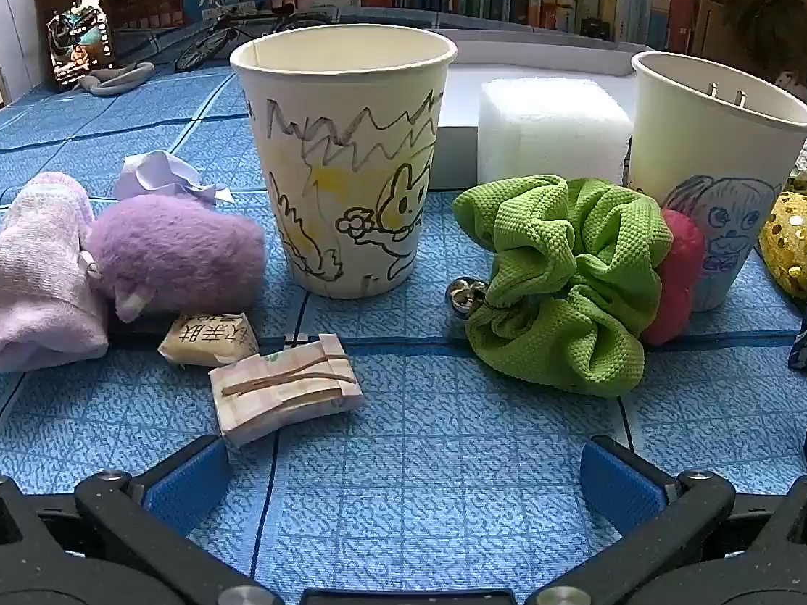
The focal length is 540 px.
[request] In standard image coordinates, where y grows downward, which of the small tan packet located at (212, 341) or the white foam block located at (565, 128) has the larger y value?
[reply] the small tan packet
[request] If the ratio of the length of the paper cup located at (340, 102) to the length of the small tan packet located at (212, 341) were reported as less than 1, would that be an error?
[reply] yes
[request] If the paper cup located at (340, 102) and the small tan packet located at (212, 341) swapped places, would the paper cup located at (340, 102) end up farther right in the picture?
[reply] no
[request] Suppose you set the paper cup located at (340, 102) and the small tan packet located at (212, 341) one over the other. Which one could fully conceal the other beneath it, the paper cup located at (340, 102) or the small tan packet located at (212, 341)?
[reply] the paper cup
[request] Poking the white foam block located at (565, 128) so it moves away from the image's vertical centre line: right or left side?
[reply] left
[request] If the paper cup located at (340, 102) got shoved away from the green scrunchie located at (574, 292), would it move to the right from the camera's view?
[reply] no
